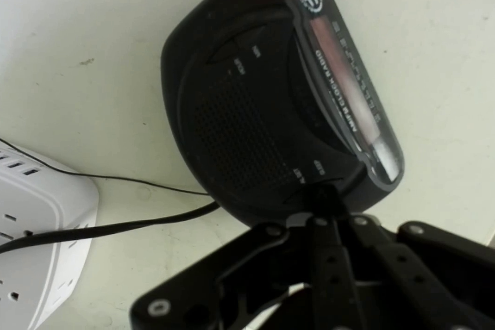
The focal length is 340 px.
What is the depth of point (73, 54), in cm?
20.8
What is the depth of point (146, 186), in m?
0.228
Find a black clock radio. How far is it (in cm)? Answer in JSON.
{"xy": [241, 117], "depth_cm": 16.0}
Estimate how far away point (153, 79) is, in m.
0.209
